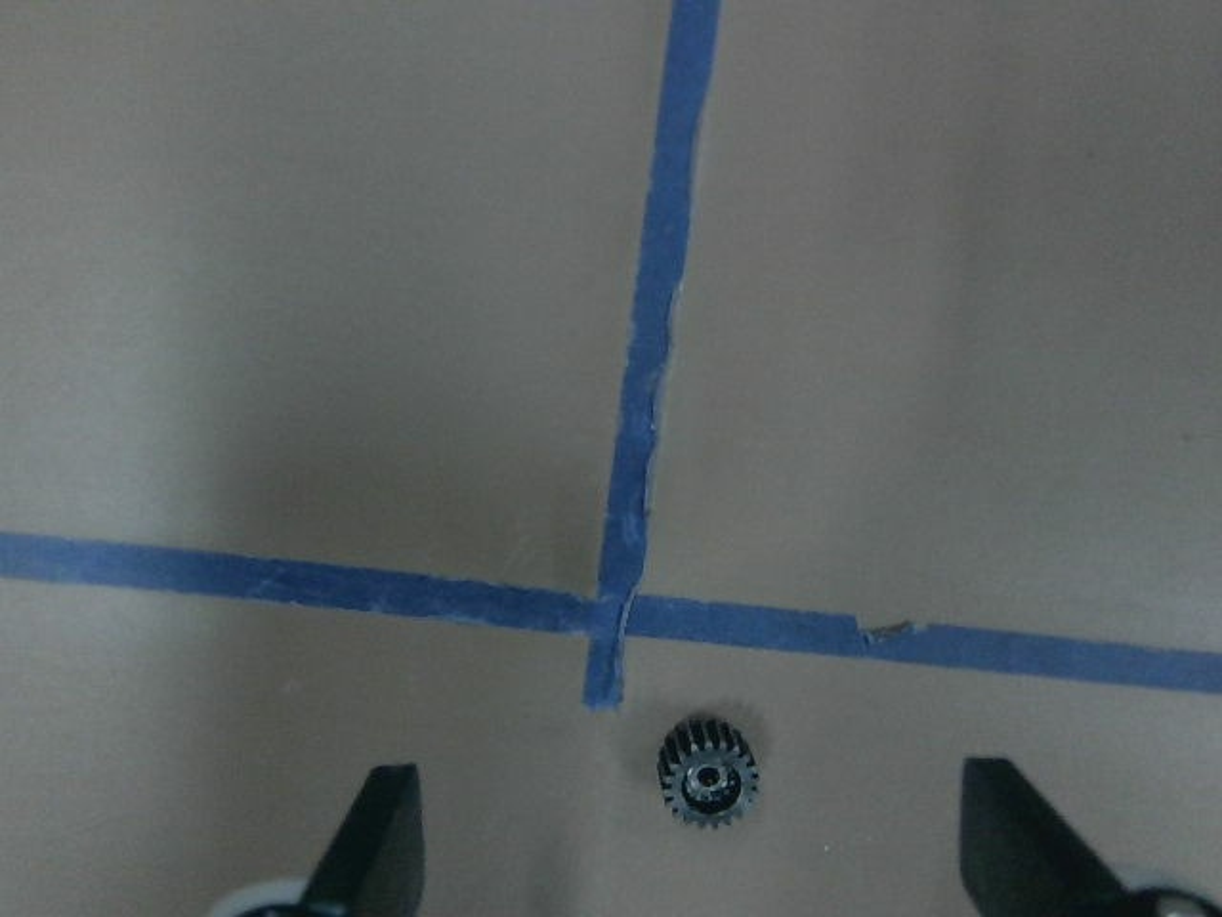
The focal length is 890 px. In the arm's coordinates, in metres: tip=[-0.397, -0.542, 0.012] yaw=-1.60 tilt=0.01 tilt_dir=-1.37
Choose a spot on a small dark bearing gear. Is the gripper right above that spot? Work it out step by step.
Small dark bearing gear: at (707, 763)
Going straight down, the gripper lands at: (668, 690)
Error right in the picture ≈ 0.007 m
Error up in the picture ≈ -0.016 m
Picture right, in the arm's axes = (cos(yaw), sin(yaw)) = (cos(-1.60), sin(-1.60)) = (-0.029, -1.000)
Picture up, in the arm's axes = (-sin(yaw), cos(yaw)) = (1.000, -0.029)
Move = error right × picture right + error up × picture up = 0.007 × (-0.029, -1.000) + (-0.016) × (1.000, -0.029) = (-0.016, -0.007) m
New position = tip + move = (-0.397, -0.542) + (-0.016, -0.007) = (-0.413, -0.549) m
Length of the move = √((-0.016)² + (-0.007)²) = 0.017 m
Lined up (within 0.02 m)? 0.017 < 0.02, so yes
